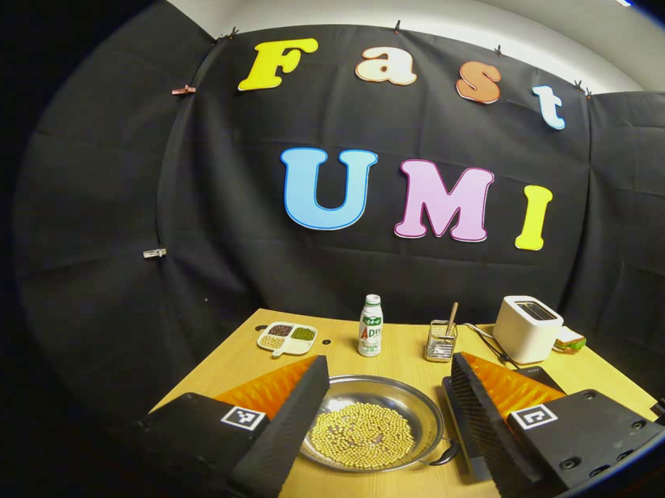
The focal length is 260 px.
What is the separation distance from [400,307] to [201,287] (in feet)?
2.62

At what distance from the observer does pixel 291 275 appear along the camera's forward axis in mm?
921

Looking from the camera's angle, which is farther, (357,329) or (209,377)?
(357,329)

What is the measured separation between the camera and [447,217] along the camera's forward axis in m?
0.83

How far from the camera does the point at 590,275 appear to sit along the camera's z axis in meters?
0.74

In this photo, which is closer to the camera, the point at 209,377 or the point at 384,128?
the point at 209,377

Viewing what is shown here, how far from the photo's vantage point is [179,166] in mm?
920

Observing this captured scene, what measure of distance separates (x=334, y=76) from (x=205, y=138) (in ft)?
1.97

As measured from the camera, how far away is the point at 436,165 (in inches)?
31.76

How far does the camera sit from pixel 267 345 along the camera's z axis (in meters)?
0.68

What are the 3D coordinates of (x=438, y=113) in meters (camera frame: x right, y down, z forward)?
(0.364, -0.573, 0.755)

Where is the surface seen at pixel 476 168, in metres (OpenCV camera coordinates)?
(0.506, -0.334, 0.766)

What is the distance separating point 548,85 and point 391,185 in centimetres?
101.5

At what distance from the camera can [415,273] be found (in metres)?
0.90

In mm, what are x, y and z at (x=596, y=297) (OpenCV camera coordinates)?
(1264, 300, 716)

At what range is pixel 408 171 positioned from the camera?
821 mm

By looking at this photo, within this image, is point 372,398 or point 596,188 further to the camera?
point 596,188

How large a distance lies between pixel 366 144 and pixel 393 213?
29.5cm

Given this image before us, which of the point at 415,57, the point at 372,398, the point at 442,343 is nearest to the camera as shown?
the point at 372,398

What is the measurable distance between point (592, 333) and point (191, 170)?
2032mm

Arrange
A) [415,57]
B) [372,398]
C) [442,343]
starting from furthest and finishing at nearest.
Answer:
[415,57] > [442,343] > [372,398]

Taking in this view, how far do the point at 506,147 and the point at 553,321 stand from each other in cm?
73.9

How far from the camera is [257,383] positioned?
0.12 meters
